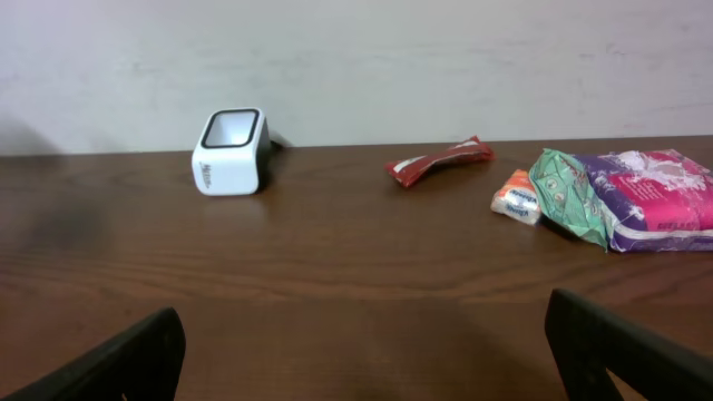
- How much more distant than the surface at (421,218) is the surface at (270,100), in inches?
- My estimate is 6.7 in.
- How far is the surface at (616,294) from where the picture was taken, in inches?
- Looks like 12.1 in.
- how far the surface at (421,218) from the surface at (616,294)
Measure in inches.
- roughly 7.7 in
- Compare the depth of the surface at (393,114) and the surface at (423,302); which is closer to the camera?
- That's the surface at (423,302).
- Tell me the distance from the viewpoint to the surface at (116,58). Measure in inches.
- About 22.8 in.
- camera to the surface at (631,85) distance pls
Measure in inches.
- 21.1 in.
